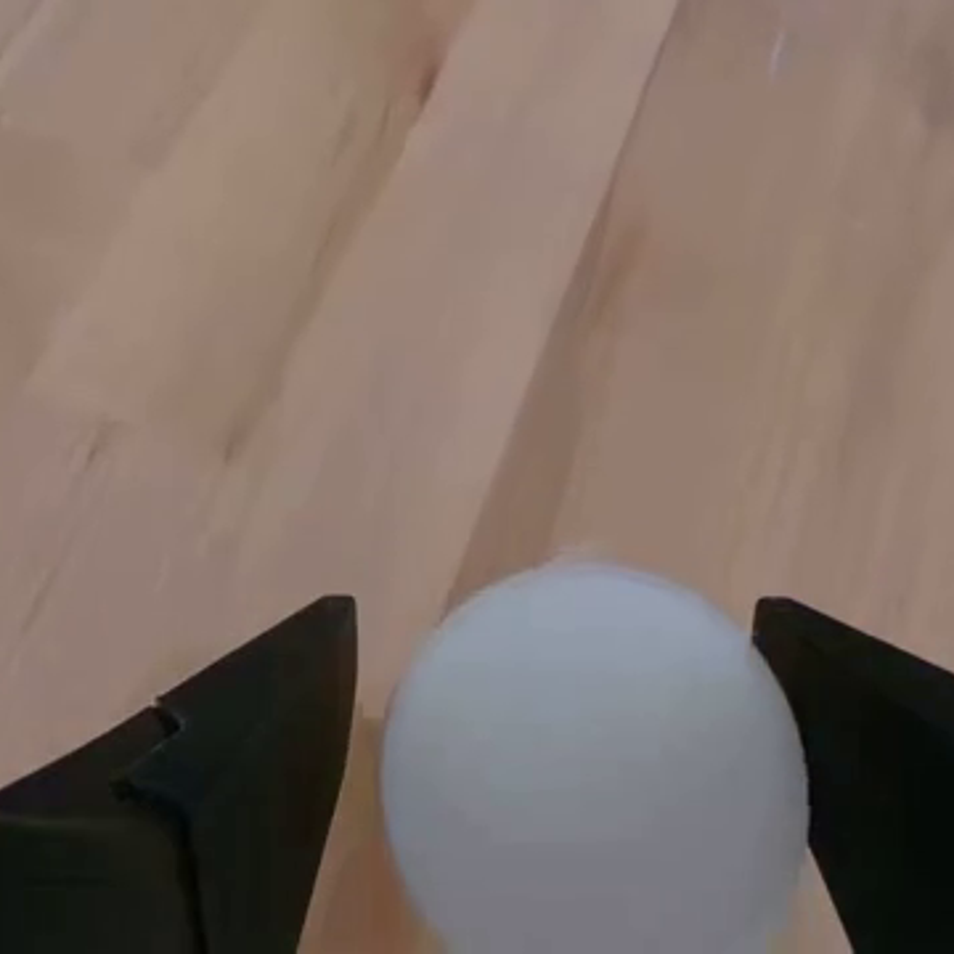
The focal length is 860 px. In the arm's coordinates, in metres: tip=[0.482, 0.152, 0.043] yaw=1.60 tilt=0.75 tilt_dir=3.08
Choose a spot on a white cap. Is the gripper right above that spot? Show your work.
White cap: pixel (589, 748)
Where the gripper would land: (569, 631)
Offset right in the picture ≈ -0.001 m
Offset up in the picture ≈ -0.015 m
Picture right, in the arm's axes = (cos(yaw), sin(yaw)) = (cos(1.60), sin(1.60)) = (-0.029, 1.000)
Picture up, in the arm's axes = (-sin(yaw), cos(yaw)) = (-1.000, -0.029)
Move = offset right × picture right + offset up × picture up = -0.001 × (-0.029, 1.000) + (-0.015) × (-1.000, -0.029) = (0.015, -0.001) m
New position = tip + move = (0.482, 0.152) + (0.015, -0.001) = (0.497, 0.151) m
Distance to move = √(0.015² + (-0.001)²) = 0.015 m
Lined up (within 0.02 m)? 0.015 < 0.02, so yes
